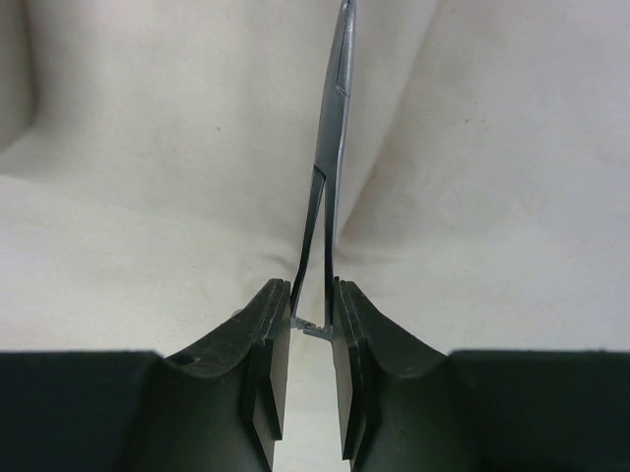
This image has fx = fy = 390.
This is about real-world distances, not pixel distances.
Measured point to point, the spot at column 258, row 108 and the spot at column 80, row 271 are 11.4 centimeters apart.
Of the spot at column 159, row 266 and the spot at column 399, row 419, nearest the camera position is the spot at column 399, row 419.
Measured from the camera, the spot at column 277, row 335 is 10.7 centimeters away.
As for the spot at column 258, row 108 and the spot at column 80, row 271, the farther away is the spot at column 80, row 271.
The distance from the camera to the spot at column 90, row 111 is 13.6 centimeters.
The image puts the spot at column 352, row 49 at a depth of 12.7 centimeters.
